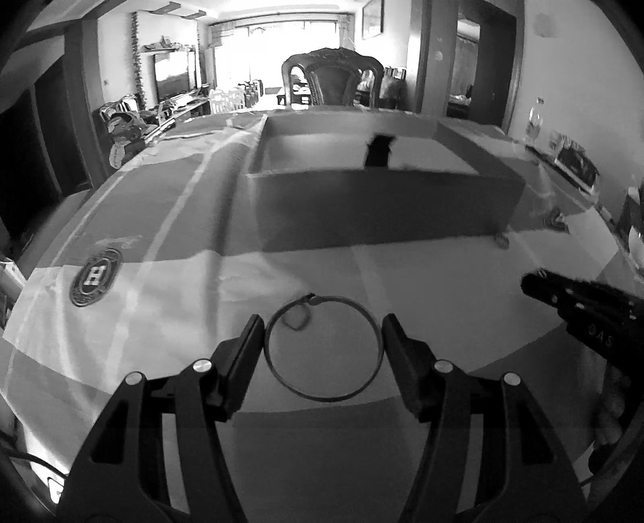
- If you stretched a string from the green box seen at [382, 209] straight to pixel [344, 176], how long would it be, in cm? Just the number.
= 4.6
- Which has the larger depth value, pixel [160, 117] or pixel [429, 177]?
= pixel [160, 117]
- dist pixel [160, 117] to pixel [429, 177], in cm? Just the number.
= 376.6
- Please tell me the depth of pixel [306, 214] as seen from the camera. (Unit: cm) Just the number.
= 18.8
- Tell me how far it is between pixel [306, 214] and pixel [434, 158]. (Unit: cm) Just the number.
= 24.3
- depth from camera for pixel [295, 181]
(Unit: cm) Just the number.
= 16.6
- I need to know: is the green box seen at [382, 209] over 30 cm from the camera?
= no
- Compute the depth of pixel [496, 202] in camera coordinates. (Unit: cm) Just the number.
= 20.4
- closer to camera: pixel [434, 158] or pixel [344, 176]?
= pixel [344, 176]
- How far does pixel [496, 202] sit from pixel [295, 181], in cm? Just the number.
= 20.0
